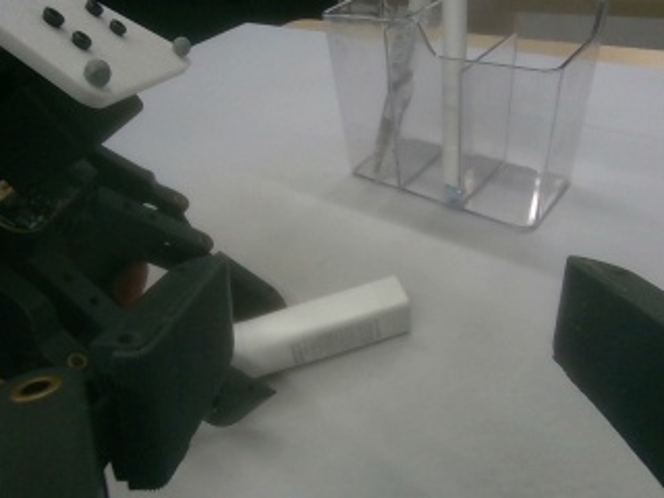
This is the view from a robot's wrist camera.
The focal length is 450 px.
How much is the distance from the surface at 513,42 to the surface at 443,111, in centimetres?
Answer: Around 5.6 centimetres.
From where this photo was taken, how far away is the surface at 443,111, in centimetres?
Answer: I'd estimate 22.4 centimetres.
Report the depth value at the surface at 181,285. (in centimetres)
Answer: Somewhere near 8.2 centimetres.
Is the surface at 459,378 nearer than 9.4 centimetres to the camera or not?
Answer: no
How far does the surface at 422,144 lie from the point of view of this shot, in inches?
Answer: Estimated at 9.7 inches.
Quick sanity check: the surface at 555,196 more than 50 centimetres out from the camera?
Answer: no
